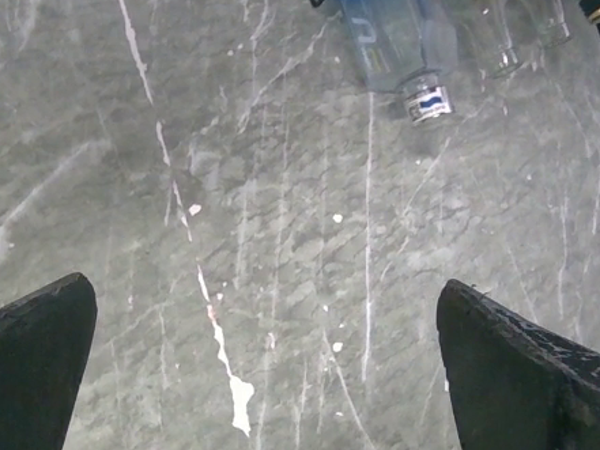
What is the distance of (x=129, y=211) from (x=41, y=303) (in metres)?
0.263

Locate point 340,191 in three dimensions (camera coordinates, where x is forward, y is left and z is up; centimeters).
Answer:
(45.2, -3.1, 2.6)

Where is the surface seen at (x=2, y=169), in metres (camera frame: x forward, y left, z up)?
(0.339, 0.175, 0.033)

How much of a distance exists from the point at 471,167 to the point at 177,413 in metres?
0.325

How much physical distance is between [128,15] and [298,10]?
5.43 inches

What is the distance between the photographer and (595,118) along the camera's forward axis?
0.627 meters

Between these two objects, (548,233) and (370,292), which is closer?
(370,292)

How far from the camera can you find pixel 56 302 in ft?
0.398

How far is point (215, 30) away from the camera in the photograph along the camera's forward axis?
42.5 cm

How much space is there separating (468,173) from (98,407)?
35.6 centimetres

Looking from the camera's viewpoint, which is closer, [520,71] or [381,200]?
[381,200]

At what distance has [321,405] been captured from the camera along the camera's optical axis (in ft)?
1.352

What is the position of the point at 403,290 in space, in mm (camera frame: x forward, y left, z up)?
(464, -81, -51)

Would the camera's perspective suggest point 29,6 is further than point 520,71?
No

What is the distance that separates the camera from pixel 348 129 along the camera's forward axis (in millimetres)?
467

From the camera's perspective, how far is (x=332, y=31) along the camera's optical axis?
477mm

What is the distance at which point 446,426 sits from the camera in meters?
0.460

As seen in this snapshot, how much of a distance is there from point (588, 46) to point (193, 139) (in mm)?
481

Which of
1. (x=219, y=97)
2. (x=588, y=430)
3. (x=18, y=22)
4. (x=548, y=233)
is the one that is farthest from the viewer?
(x=548, y=233)

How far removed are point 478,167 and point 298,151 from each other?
0.184 meters

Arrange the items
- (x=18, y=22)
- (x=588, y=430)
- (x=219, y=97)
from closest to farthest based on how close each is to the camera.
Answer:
(x=588, y=430) < (x=18, y=22) < (x=219, y=97)

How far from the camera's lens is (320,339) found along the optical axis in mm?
421

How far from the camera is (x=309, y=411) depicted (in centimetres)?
40.7
